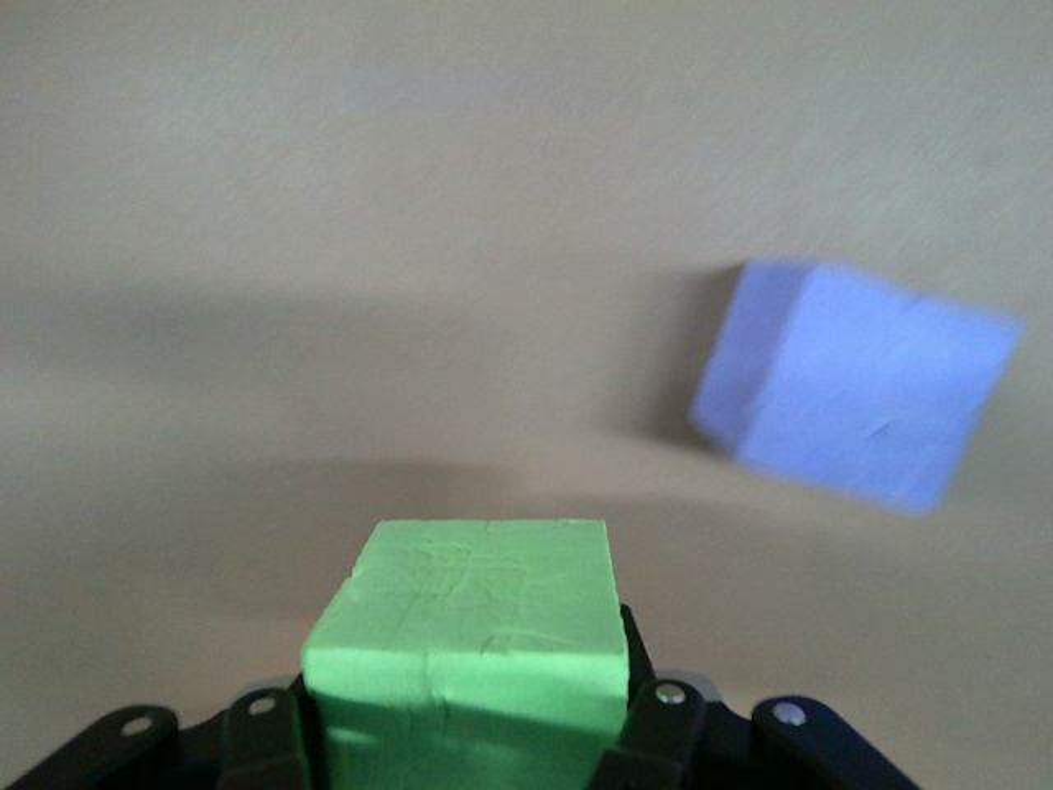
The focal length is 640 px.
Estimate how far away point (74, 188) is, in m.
0.233
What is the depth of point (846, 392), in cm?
17.6
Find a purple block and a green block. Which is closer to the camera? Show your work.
Purple block: pixel (856, 404), depth ≈ 17.6 cm
Green block: pixel (469, 650), depth ≈ 10.7 cm
Compare the depths: 10.7 < 17.6
Closer to the camera: green block
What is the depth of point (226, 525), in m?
0.257
